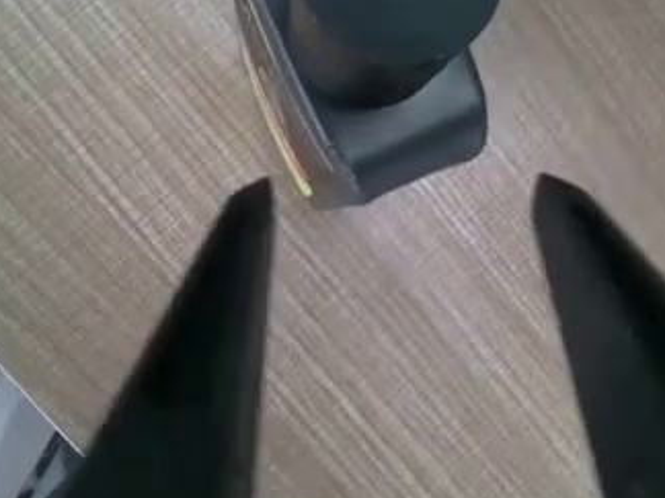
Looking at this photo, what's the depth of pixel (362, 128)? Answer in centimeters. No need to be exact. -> 14cm.
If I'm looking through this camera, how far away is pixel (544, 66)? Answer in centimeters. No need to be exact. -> 25cm.
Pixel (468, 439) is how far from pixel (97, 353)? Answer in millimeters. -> 140mm.
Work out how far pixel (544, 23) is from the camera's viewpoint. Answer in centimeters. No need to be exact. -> 25cm.
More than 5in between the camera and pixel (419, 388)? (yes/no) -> Yes.
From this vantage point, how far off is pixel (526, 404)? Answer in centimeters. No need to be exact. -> 26cm.
